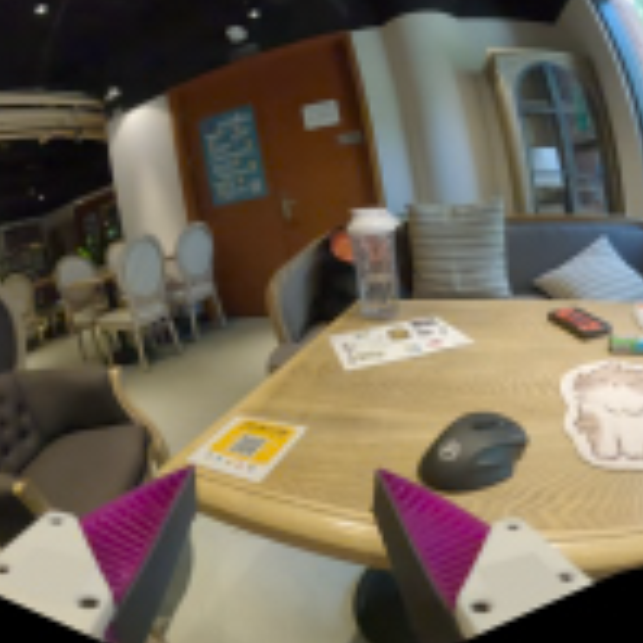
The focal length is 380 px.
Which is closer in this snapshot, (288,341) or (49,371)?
(49,371)

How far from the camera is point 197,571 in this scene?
96.7cm

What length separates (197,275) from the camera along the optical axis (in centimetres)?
328.0

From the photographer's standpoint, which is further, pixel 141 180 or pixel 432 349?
pixel 141 180

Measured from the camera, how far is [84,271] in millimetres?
3196

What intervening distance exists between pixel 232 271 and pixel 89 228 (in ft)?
10.203

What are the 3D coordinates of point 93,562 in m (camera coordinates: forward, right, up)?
(0.068, -0.056, -0.061)

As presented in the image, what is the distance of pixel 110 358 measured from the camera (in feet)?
10.010

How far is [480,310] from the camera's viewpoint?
0.730 metres

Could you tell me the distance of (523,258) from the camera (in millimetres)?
1452

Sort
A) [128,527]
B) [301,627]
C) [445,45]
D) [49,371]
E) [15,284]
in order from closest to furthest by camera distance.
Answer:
[128,527] < [301,627] < [49,371] < [445,45] < [15,284]

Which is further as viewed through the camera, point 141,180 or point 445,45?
point 141,180

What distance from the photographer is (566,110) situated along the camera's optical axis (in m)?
1.765

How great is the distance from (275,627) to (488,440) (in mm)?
893

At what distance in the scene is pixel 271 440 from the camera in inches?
16.23

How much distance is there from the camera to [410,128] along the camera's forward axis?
259.0 cm

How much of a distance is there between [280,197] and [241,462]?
313.9cm

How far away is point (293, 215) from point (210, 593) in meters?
2.960

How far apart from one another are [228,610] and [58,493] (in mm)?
575

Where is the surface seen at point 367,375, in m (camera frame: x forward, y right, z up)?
(0.536, 0.066, -0.076)

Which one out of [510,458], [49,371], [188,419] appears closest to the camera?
[510,458]

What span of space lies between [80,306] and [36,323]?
1.567 metres

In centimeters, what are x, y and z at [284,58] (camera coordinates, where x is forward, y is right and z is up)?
(273.6, -25.7, 231.2)
